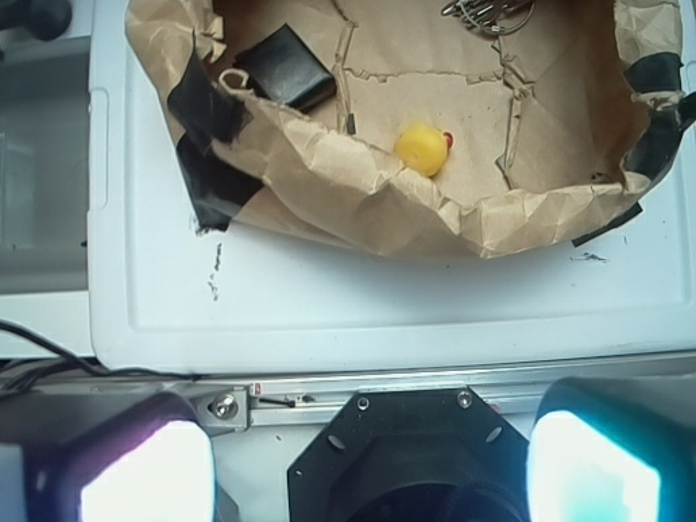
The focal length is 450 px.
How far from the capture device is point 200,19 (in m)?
0.20

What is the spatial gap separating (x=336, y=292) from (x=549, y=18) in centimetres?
22.9

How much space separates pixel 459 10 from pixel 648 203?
179 millimetres

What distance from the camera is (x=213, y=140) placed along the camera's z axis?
0.601 feet

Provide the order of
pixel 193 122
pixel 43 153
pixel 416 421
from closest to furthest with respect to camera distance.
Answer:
pixel 193 122 → pixel 416 421 → pixel 43 153

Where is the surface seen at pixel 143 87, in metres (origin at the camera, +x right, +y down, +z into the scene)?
(-0.138, -0.117, 0.295)

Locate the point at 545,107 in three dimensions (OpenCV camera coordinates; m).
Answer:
(0.129, -0.100, 0.283)

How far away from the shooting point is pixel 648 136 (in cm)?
16.7

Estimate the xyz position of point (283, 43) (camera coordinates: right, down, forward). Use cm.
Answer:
(-4.0, -13.5, 27.3)

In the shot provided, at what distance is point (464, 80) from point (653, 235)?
16.0 cm

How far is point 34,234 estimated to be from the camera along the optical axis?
30.0cm

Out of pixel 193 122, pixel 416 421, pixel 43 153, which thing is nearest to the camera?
pixel 193 122

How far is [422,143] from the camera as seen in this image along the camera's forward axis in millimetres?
268

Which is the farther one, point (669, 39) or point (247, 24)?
point (247, 24)

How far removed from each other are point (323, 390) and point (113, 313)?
0.474 feet

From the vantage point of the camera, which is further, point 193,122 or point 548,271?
point 548,271

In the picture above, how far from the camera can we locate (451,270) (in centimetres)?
28.1

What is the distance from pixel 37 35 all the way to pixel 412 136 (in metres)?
0.28

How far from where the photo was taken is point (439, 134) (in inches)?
10.62

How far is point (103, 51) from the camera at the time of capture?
0.976ft

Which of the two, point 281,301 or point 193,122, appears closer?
point 193,122

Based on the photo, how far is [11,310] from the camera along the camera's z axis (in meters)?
0.29

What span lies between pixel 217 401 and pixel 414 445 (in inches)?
4.81
